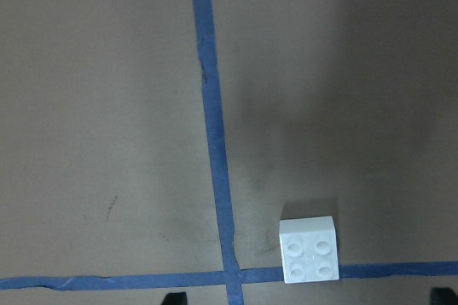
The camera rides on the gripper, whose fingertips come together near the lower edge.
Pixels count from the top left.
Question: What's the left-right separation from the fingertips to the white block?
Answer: Right 0.6 cm

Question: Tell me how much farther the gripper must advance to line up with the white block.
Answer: Approximately 6.3 cm

